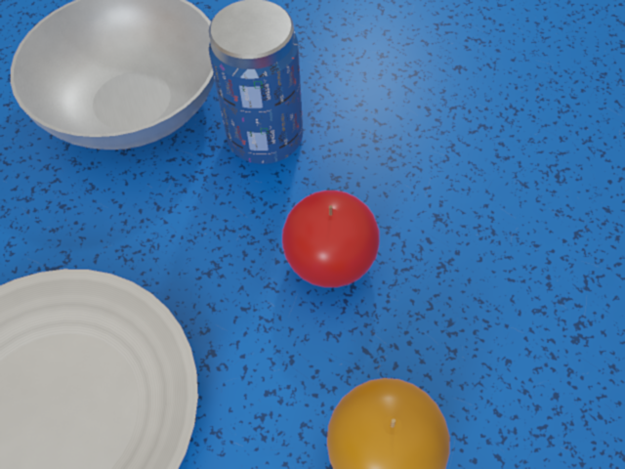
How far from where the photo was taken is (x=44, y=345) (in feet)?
1.699

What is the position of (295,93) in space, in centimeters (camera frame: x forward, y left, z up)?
(55.4, 1.5, 12.0)

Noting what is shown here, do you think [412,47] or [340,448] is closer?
[340,448]

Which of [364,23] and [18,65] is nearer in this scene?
[18,65]

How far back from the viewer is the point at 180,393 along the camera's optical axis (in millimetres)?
480

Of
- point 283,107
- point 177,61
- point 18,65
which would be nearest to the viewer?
point 283,107

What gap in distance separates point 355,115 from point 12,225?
33.4 centimetres

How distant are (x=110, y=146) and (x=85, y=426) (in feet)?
0.778

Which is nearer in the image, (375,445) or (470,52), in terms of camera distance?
(375,445)

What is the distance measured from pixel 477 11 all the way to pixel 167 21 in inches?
13.12

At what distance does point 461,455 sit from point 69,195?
404 mm

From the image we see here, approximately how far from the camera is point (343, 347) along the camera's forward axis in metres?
0.515

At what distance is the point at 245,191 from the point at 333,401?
0.209m

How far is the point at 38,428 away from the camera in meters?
0.484

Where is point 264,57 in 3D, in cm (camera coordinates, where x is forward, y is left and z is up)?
(50.0, 3.7, 13.6)

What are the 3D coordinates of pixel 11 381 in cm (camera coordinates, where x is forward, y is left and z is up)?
(50.3, 23.2, -11.3)

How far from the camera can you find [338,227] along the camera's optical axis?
0.490m

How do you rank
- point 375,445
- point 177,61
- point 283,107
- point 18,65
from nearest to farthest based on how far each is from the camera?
point 375,445 < point 283,107 < point 18,65 < point 177,61

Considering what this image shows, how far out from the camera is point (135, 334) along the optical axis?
51.4 cm

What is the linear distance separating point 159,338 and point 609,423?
0.343 m

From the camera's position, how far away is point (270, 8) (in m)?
0.524

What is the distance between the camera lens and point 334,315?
0.530 meters

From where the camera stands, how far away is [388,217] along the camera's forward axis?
578 millimetres
